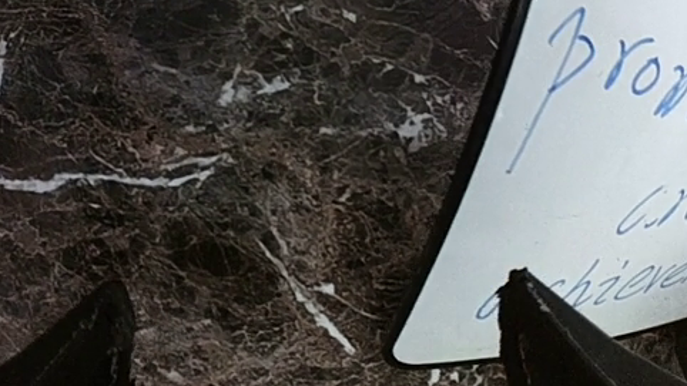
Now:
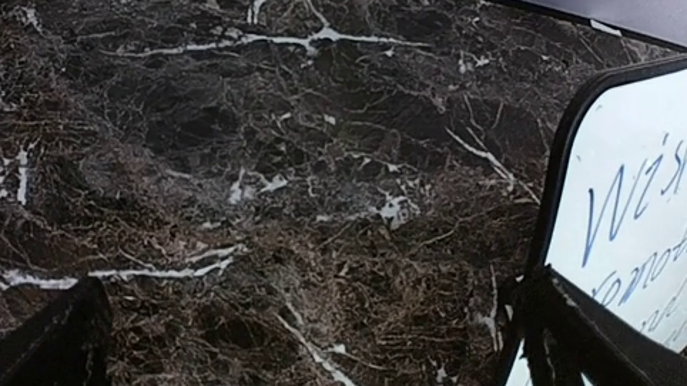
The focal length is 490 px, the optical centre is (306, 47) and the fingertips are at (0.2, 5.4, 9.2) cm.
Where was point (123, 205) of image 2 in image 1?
[99, 101]
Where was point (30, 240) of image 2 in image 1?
out of view
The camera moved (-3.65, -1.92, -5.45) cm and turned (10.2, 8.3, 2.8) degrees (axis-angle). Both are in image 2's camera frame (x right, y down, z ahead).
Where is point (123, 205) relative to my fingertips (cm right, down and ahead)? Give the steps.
Match in image 1: (99, 101)
Lens distortion: noticeable, but triangulation still works here
With the camera's turn undone = (99, 101) rotated by (-10.2, -8.3, -2.8) degrees = (4, 214)
Disparity in x = 4 - 123 = -119 px
Pixels from centre = 4 - 306 = -302 px
Depth = (focal length · move right - pixels from centre · move ahead) / disparity = (490 · (-3.65) - (-302) · (-5.45)) / (-119) = (-1788.5 - 1645.9) / (-119) = -3434.4 / (-119) = 28.9 cm
Right of the camera ≈ -11.8 cm
Down from the camera ≈ 10.2 cm
From the fingertips = (right, down, depth) - fingertips = (-11.8, 10.2, 28.9) - (0.2, 5.4, 9.2) = (-12.0, 4.8, 19.7) cm
Between the fingers? no
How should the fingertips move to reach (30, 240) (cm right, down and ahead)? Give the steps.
Match in image 1: out of view, so can't triangulate
Depth by eye ≈ 26.1 cm
Right of the camera ≈ -17.6 cm
Down from the camera ≈ 12.2 cm
From the fingertips = (right, down, depth) - fingertips = (-17.6, 12.2, 26.1) - (0.2, 5.4, 9.2) = (-17.8, 6.8, 16.9) cm
Between the fingers? no
